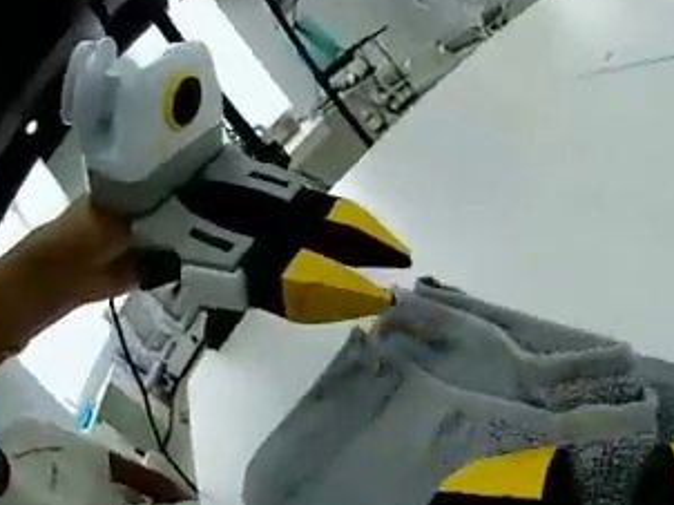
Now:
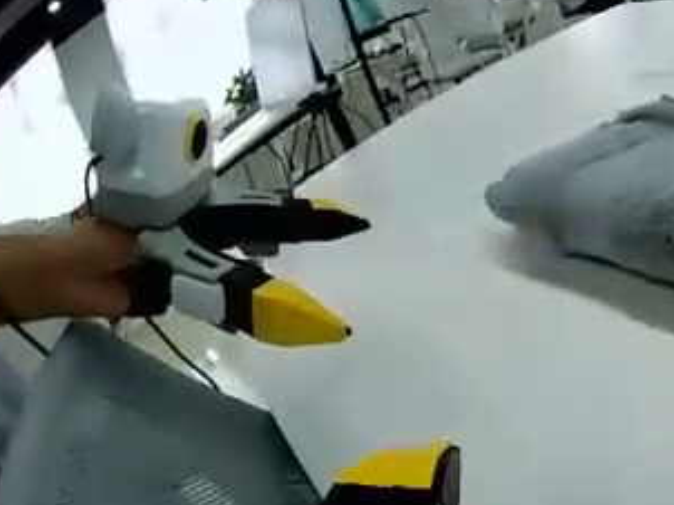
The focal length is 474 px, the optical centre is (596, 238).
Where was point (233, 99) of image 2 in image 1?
hidden
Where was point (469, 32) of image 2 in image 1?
[446, 33]
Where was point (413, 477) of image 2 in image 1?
on the gripper
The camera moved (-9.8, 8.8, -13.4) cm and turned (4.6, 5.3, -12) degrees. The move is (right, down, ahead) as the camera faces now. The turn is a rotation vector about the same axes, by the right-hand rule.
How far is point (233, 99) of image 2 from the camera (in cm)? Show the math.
Match in image 1: hidden, so can't triangulate
Depth by eye ≈ 251.2 cm
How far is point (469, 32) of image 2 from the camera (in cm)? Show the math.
Match in image 1: (446, 33)
Lens distortion: too large to triangulate
Depth by eye ≈ 328.7 cm
